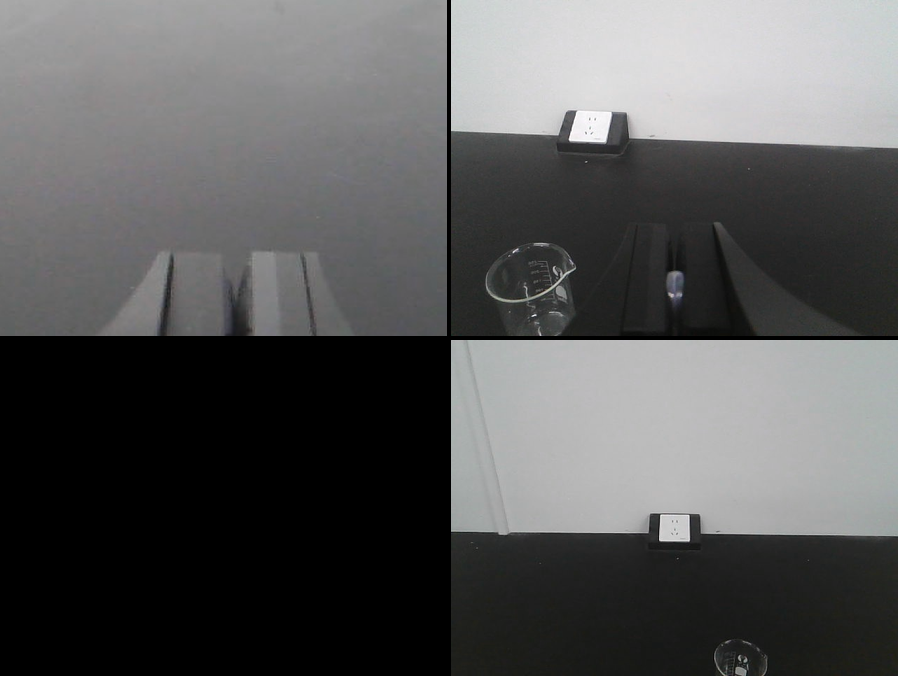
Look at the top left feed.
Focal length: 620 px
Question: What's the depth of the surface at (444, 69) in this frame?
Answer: 0.435 meters

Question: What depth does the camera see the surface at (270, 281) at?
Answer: 0.103 meters

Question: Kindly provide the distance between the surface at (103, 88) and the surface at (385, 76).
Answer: 0.205 meters

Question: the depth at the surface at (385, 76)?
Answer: 0.435 meters

